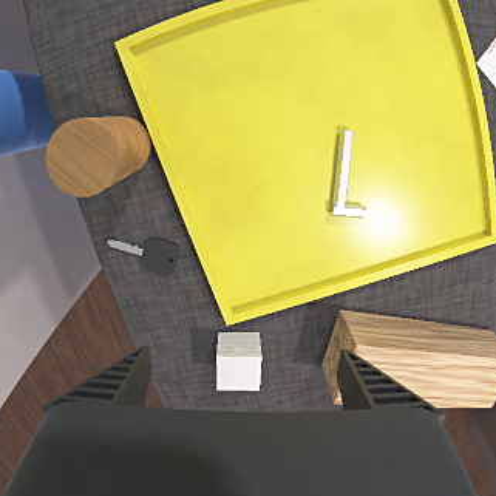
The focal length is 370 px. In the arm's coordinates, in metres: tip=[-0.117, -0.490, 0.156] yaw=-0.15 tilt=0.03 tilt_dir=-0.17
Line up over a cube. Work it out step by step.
Cube: pixel (238, 362)
Spot straight below the gripper: (240, 233)
Error right in the image ≈ -0.002 m
Error up in the image ≈ -0.090 m
Image right, in the arm's axes = (cos(yaw), sin(yaw)) = (cos(-0.15), sin(-0.15)) = (0.989, -0.149)
Image up, in the arm's axes = (-sin(yaw), cos(yaw)) = (0.149, 0.989)
Move = error right × image right + error up × image up = -0.002 × (0.989, -0.149) + (-0.090) × (0.149, 0.989) = (-0.015, -0.089) m
Goal = tip + move = (-0.117, -0.490) + (-0.015, -0.089) = (-0.132, -0.579) m
Distance to move = √((-0.015)² + (-0.089)²) = 0.090 m
Lined up before the move (within 0.02 m)? 0.090 ≥ 0.02, so no
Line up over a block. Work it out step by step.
Block: pixel (425, 357)
Spot straight below the gripper: (240, 233)
Error right in the image ≈ 0.140 m
Error up in the image ≈ -0.076 m
Image right, in the arm's axes = (cos(yaw), sin(yaw)) = (cos(-0.15), sin(-0.15)) = (0.989, -0.149)
Image up, in the arm's axes = (-sin(yaw), cos(yaw)) = (0.149, 0.989)
Move = error right × image right + error up × image up = 0.140 × (0.989, -0.149) + (-0.076) × (0.149, 0.989) = (0.127, -0.096) m
Goal = tip + move = (-0.117, -0.490) + (0.127, -0.096) = (0.010, -0.586) m
Distance to move = √(0.127² + (-0.096)²) = 0.159 m
Lined up before the move (within 0.02 m)? 0.159 ≥ 0.02, so no
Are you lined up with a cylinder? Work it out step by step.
Cylinder: pixel (96, 153)
Spot straight below the gripper: (240, 233)
Error right in the image ≈ -0.074 m
Error up in the image ≈ 0.067 m
Image right, in the arm's axes = (cos(yaw), sin(yaw)) = (cos(-0.15), sin(-0.15)) = (0.989, -0.149)
Image up, in the arm's axes = (-sin(yaw), cos(yaw)) = (0.149, 0.989)
Move = error right × image right + error up × image up = -0.074 × (0.989, -0.149) + 0.067 × (0.149, 0.989) = (-0.063, 0.077) m
Goal = tip + move = (-0.117, -0.490) + (-0.063, 0.077) = (-0.180, -0.413) m
Distance to move = √((-0.063)² + 0.077²) = 0.099 m
Lined up (within 0.02 m)? 0.099 ≥ 0.02, so no
